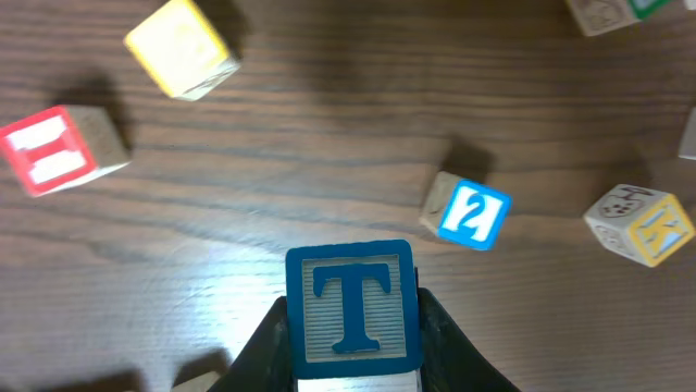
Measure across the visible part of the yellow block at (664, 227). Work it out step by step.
Physical size ≈ 3.0 cm
Endpoints: (637, 248), (685, 212)
Apparent size = √((685 − 637)² + (248 − 212)²) = 60 px
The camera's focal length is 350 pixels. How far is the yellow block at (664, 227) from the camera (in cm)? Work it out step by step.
Depth = focal length × physical size / apparent size = 350 × 3.0 / 60 = 17.5 cm
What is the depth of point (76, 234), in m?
0.184
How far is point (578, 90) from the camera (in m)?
0.195
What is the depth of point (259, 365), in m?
0.062
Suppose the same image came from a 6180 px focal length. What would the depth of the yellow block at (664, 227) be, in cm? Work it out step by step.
Depth = focal length × physical size / apparent size = 6180 × 3.0 / 60 = 309.0 cm
